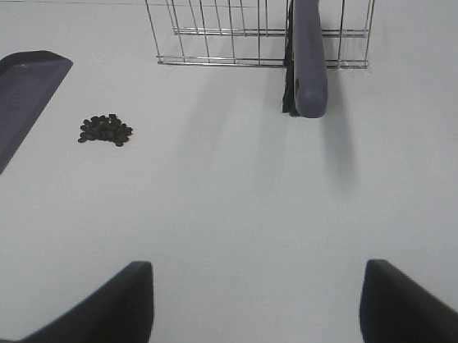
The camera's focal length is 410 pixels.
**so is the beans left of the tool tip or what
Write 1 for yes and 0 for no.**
1

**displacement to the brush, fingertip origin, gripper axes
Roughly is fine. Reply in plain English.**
2 inches to the right, 2 inches up and 10 inches forward in the hand's frame.

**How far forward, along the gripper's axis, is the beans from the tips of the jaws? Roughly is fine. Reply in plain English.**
16 inches in the pointing direction.

